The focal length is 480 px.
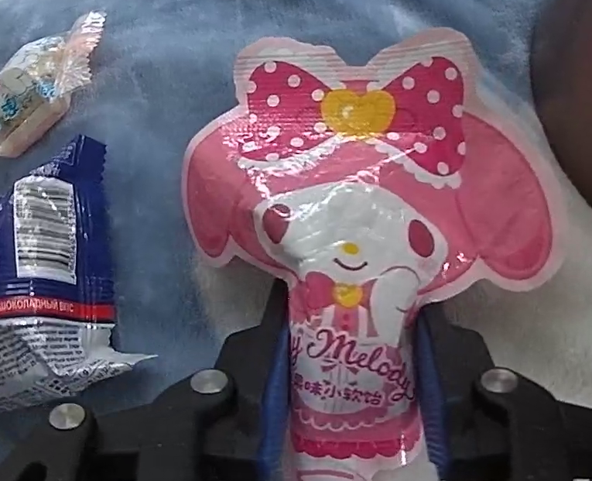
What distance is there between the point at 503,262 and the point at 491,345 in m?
0.02

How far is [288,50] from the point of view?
0.370 ft

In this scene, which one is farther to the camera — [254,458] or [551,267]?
[551,267]

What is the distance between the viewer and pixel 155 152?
0.14 metres

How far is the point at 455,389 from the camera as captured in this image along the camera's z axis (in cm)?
7.9

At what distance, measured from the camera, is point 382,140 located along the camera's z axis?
106 millimetres

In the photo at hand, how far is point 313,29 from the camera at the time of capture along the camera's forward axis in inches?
5.64

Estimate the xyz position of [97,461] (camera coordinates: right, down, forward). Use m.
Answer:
(-0.035, 0.039, 0.071)

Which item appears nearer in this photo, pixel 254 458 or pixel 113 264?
pixel 254 458

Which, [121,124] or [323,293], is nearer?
[323,293]

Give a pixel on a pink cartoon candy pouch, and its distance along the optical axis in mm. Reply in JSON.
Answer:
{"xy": [365, 207], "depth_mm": 100}

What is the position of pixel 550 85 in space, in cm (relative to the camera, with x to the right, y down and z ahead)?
(7.2, -4.3, 11.6)

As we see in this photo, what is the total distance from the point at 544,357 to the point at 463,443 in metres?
0.04

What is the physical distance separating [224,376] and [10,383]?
75mm

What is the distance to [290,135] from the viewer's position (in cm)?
10.9

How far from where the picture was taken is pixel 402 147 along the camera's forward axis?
10.5cm

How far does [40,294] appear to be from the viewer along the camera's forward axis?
0.368ft

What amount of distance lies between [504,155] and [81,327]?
0.12 metres
